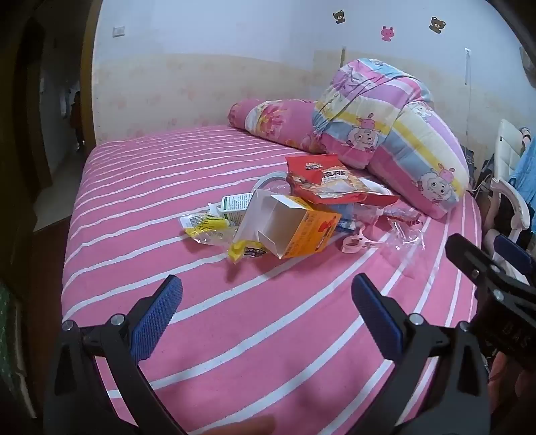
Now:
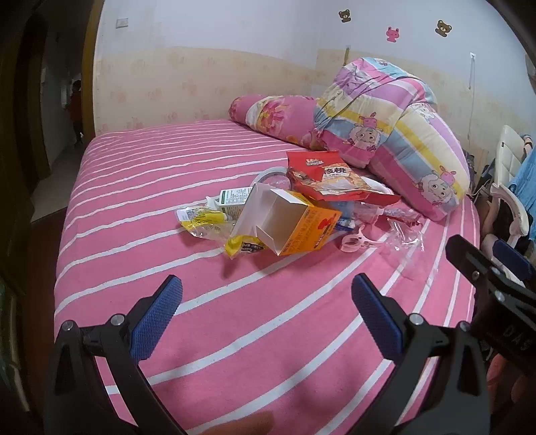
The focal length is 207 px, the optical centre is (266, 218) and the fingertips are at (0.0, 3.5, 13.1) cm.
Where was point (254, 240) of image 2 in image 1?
[256, 245]
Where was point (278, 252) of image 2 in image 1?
[280, 255]
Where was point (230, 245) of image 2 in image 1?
[234, 250]
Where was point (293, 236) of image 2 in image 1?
[294, 239]
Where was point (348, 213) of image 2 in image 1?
[348, 215]
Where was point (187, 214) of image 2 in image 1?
[190, 221]
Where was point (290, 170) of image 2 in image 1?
[290, 174]
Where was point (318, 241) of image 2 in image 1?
[320, 244]
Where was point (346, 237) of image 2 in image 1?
[347, 238]
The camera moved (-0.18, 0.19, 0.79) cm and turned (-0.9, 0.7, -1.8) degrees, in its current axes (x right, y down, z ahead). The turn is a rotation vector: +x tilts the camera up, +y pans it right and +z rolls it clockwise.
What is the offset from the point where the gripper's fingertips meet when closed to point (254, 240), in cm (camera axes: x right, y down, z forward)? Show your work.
Same point in image 1: (256, 245)
Lens distortion: small
Without the rotation = (256, 245) rotated by (0.9, -0.7, 1.8) degrees = (253, 241)
Shift in x = 253 - 254 = -1 px, too small to triangulate
Depth ≈ 25.4 cm
Right of the camera = (x - centre x) × depth / focal length = (254 - 266) × 25.4 / 207 = -1.5 cm
Down from the camera = (y - centre y) × depth / focal length = (240 - 218) × 25.4 / 207 = 2.7 cm
Offset = (right, down, depth) - fingertips = (-1.5, 2.7, 25.4) - (0.0, 3.5, 13.1) = (-1.5, -0.8, 12.3) cm
If I closed now, would that point be between the fingertips? no
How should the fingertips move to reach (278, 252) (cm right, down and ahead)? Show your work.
Same point in image 1: (280, 255)
Lens distortion: small
Without the rotation = (280, 255) rotated by (0.9, -0.7, 1.8) degrees = (276, 252)
Shift in x = 276 - 278 = -2 px, too small to triangulate
Depth ≈ 23.8 cm
Right of the camera = (x - centre x) × depth / focal length = (278 - 266) × 23.8 / 207 = 1.4 cm
Down from the camera = (y - centre y) × depth / focal length = (252 - 218) × 23.8 / 207 = 3.9 cm
Offset = (right, down, depth) - fingertips = (1.4, 3.9, 23.8) - (0.0, 3.5, 13.1) = (1.4, 0.4, 10.7) cm
If I closed now, would that point be between the fingertips? no
